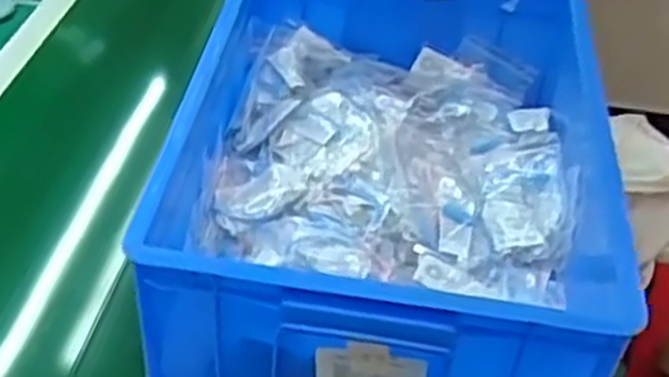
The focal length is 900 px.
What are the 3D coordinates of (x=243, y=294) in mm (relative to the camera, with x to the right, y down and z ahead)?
(-62, 73, 610)

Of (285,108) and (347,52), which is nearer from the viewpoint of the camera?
(285,108)

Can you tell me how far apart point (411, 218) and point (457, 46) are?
0.800 ft

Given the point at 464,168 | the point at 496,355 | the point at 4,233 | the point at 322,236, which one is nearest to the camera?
the point at 496,355

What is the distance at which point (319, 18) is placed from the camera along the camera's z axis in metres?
0.96

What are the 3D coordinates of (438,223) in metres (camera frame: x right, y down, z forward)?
(0.087, 0.030, 0.781)

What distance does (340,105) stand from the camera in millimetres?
865

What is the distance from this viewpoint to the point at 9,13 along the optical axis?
1.14 meters

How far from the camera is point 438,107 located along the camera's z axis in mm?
883

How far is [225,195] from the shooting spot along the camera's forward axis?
2.637ft

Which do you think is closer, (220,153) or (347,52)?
(220,153)

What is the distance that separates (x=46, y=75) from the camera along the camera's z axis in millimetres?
1682

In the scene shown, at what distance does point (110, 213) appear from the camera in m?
1.38

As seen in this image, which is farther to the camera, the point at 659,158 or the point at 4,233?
the point at 4,233

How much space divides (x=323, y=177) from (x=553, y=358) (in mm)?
277

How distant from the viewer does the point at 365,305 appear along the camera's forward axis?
59.7 cm

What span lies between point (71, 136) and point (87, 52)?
223 mm

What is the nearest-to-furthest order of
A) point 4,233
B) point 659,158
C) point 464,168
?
1. point 464,168
2. point 659,158
3. point 4,233

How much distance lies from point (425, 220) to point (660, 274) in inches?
19.15

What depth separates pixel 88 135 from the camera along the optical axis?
1.79 metres

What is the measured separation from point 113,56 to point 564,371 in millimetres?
1233

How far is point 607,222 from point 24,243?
1.52 metres

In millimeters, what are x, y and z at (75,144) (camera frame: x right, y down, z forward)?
(-537, -92, 1813)
